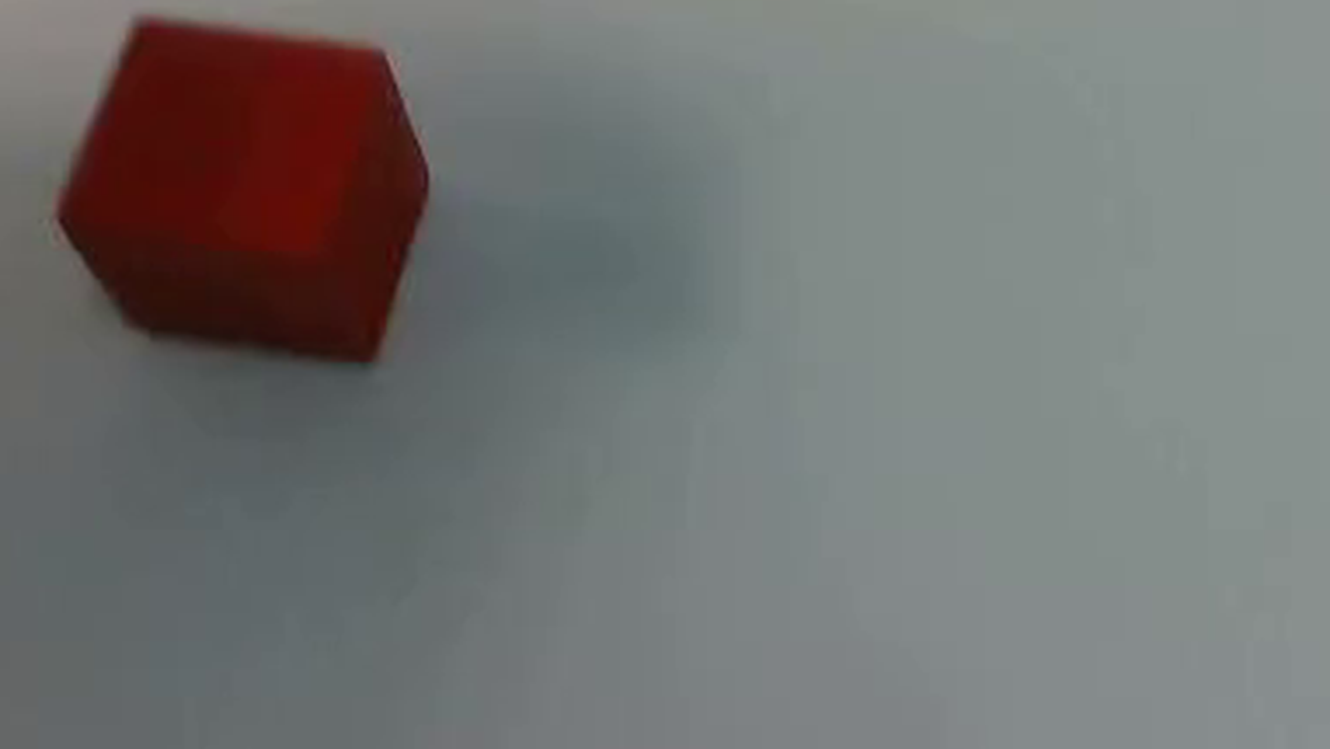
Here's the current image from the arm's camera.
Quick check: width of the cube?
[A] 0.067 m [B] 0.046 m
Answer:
A
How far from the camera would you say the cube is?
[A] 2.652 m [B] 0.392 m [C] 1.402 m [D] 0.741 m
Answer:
B
